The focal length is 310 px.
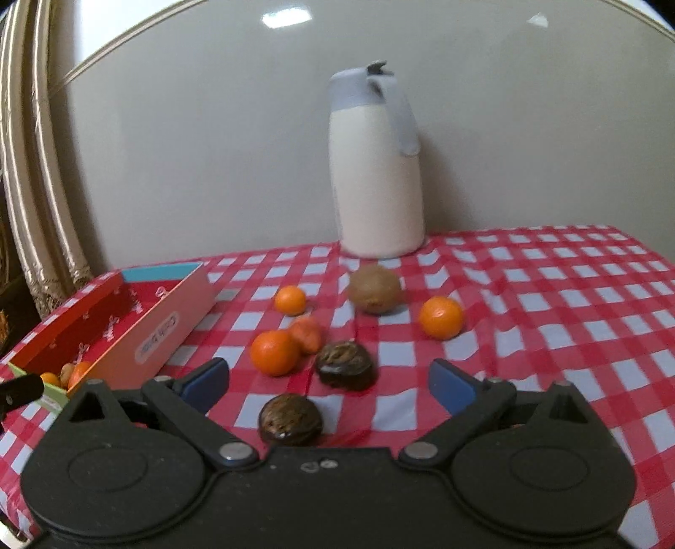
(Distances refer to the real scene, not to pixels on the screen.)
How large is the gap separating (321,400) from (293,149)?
1.394ft

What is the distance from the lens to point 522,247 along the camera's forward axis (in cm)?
38.8

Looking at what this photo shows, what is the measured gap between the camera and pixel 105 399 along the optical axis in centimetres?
6.7

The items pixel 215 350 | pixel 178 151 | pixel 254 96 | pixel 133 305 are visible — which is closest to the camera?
pixel 215 350

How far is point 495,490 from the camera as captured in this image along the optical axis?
0.134 feet

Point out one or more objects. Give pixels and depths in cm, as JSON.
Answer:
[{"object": "orange", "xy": [274, 353], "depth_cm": 23.2}]

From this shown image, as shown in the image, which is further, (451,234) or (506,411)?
(451,234)

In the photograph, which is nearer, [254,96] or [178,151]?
[254,96]

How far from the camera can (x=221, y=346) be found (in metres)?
0.293

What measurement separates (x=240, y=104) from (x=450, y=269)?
17.22 inches

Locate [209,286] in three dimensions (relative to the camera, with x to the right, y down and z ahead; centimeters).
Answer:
(-14.5, 0.1, 35.8)

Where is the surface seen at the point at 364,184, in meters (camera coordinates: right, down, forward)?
(0.043, -0.127, 0.377)

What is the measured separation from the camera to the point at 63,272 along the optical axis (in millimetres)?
569

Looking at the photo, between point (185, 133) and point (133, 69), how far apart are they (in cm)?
22.0

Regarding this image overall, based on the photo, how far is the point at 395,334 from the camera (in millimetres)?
271

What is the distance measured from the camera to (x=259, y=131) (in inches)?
19.17

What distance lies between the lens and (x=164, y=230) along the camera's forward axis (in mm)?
595

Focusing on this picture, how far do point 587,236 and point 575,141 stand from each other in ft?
0.606
